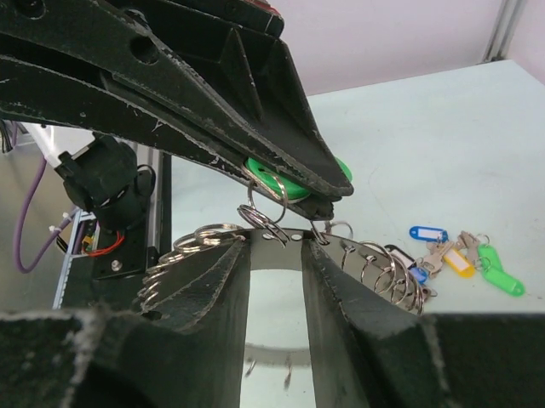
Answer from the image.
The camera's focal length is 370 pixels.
[request] Say the depth of the spot at column 72, row 175.
(1) 168.7 cm
(2) 84.4 cm
(3) 42.2 cm
(4) 21.1 cm
[reply] (3)
[request] Which is farther out, the spot at column 30, row 125 or the spot at column 15, row 233?
(1) the spot at column 15, row 233
(2) the spot at column 30, row 125
[reply] (1)
[request] Tell me the distance between the spot at column 30, row 125 and the spot at column 415, row 230.
(1) 23.6 cm
(2) 49.0 cm
(3) 101.7 cm
(4) 11.4 cm
[reply] (2)
[request] closer one? the spot at column 415, row 230 / the spot at column 95, row 107
(1) the spot at column 95, row 107
(2) the spot at column 415, row 230
[reply] (1)
